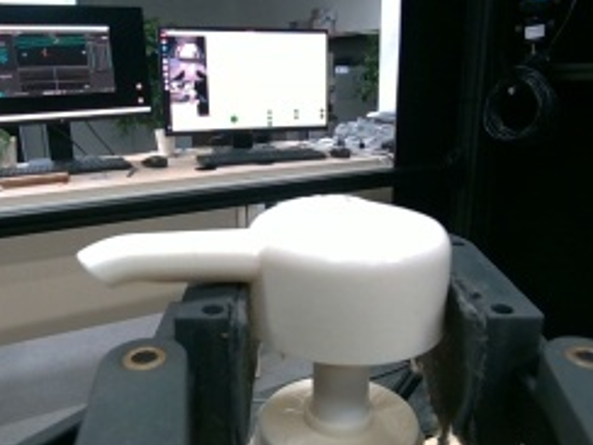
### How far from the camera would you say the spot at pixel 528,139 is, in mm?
approximately 1225 mm

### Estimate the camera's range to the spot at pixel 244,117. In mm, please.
approximately 1911 mm

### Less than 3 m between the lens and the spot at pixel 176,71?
yes

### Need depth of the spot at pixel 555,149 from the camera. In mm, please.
approximately 1232 mm

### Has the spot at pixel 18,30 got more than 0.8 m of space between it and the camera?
yes

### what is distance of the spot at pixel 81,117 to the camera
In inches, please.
approximately 70.6 in

